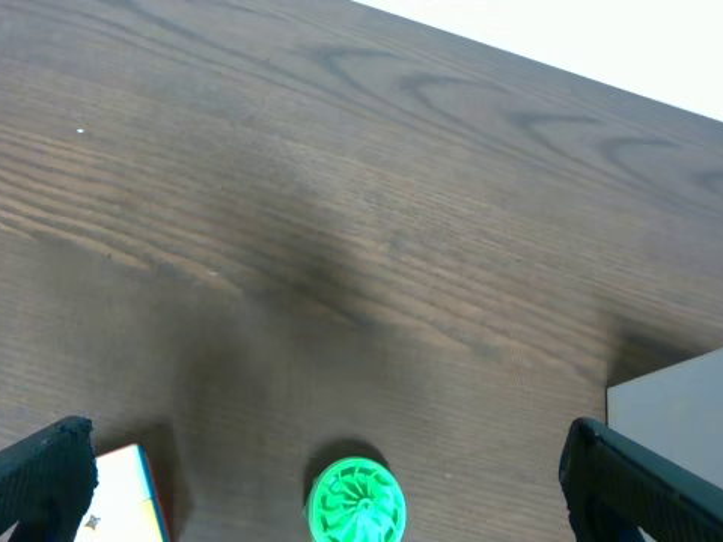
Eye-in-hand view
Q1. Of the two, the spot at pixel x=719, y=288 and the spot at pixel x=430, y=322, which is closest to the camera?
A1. spot at pixel x=430, y=322

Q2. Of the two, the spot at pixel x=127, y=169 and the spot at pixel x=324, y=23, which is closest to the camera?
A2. spot at pixel x=127, y=169

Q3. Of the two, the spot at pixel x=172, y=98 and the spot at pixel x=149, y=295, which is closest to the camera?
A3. spot at pixel x=149, y=295

